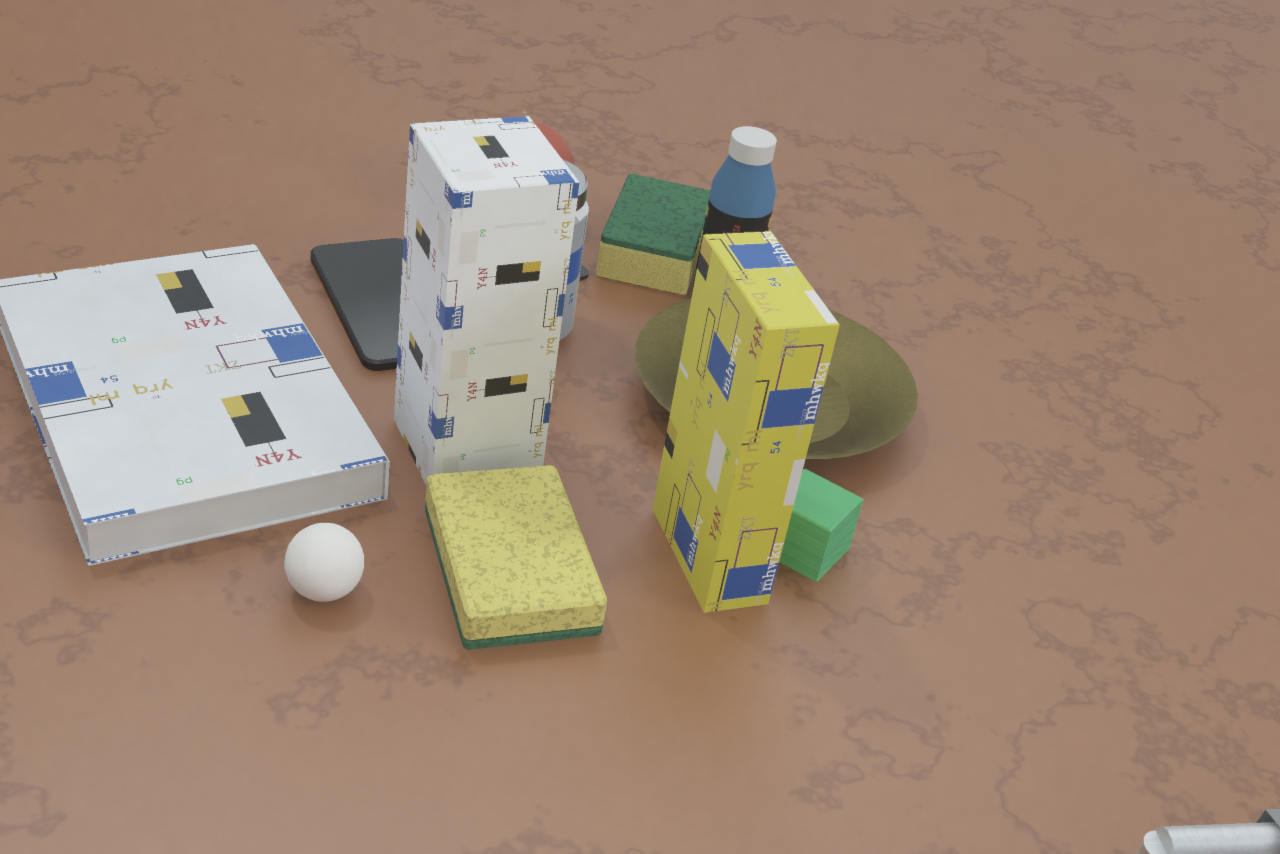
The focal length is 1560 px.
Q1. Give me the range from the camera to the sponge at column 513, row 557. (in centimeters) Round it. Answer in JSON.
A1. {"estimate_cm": 81}

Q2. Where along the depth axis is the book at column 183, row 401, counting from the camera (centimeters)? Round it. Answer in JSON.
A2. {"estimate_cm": 87}

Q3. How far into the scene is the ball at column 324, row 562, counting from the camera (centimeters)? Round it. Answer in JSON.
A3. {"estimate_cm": 77}

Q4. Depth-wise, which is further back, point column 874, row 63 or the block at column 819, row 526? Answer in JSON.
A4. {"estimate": "point column 874, row 63"}

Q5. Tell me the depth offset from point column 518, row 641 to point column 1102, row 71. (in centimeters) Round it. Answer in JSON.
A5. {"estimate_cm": 74}

